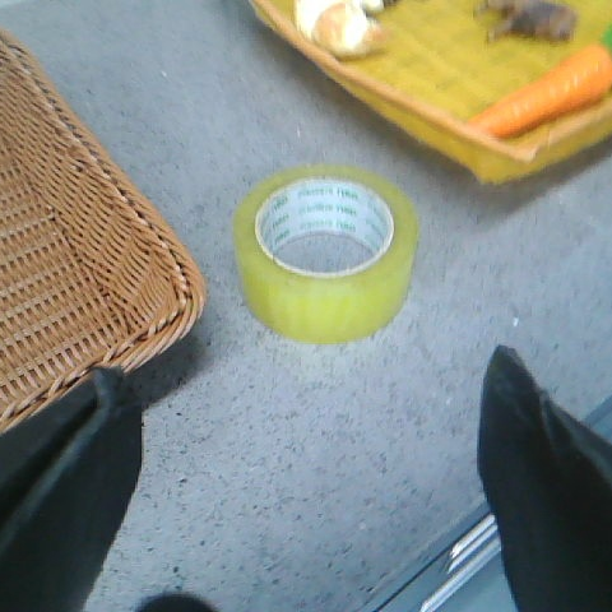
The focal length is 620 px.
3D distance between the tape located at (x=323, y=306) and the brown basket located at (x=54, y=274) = 0.17 metres
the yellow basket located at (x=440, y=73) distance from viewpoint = 0.53 metres
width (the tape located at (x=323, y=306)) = 0.10 metres
